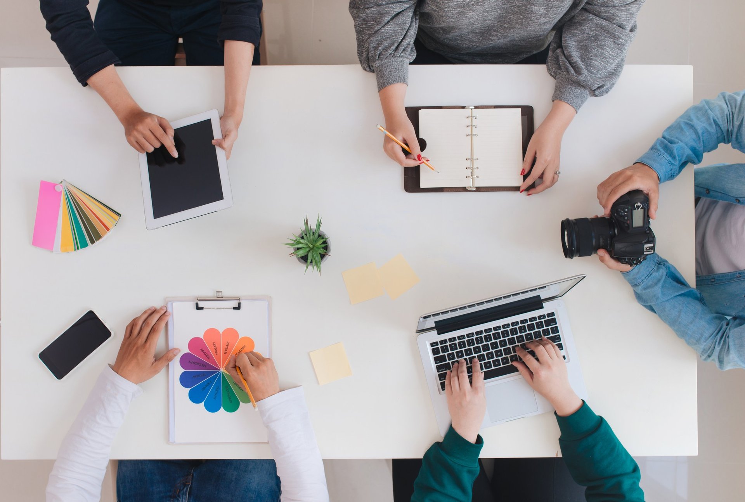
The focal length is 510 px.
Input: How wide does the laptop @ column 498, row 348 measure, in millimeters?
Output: approximately 324 mm
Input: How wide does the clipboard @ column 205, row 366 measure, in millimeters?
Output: approximately 216 mm
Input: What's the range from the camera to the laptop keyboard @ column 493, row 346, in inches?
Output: approximately 42.5 in
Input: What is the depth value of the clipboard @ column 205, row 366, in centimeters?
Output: approximately 108.6 cm
